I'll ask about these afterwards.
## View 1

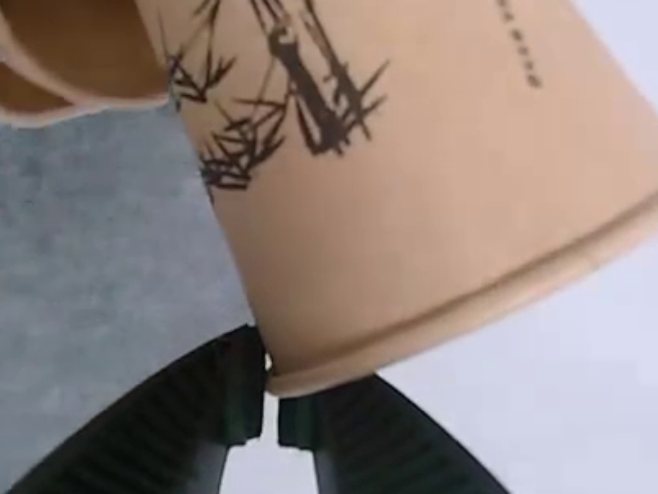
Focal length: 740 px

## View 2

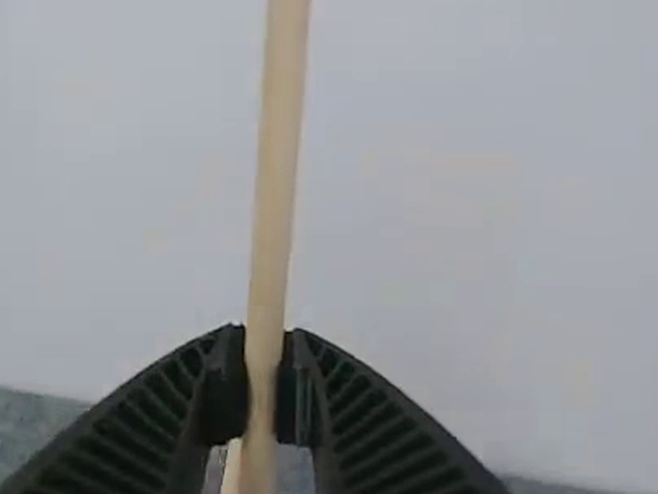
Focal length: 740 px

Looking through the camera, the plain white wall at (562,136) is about thirty-nine centimetres away.
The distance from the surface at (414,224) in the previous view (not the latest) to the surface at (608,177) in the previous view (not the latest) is three centimetres.
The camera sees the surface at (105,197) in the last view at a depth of forty centimetres.
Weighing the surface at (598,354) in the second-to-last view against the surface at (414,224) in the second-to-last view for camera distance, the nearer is the surface at (414,224) in the second-to-last view.
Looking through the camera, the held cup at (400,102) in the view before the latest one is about ten centimetres away.
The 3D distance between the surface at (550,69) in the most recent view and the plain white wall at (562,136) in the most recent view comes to four centimetres.
